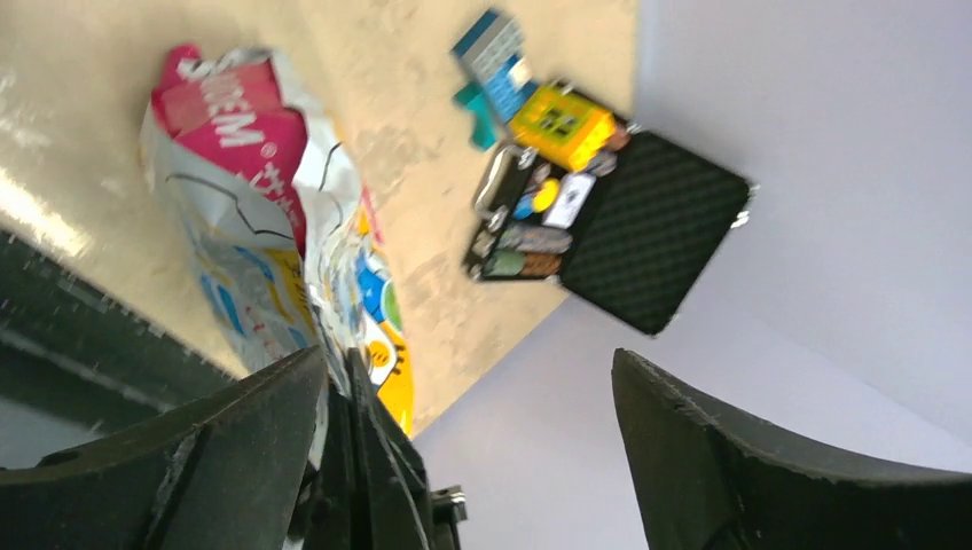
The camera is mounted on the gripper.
Is the gripper going to be short of the bag at column 235, row 219 even after moving 5 cm in the direction it points? Answer yes or no. Yes.
Lateral shift needed to align the end effector with the bag at column 235, row 219? Reply in plain English. The left/right gap between the gripper fingers and the bag at column 235, row 219 measures 12.1 cm to the left.
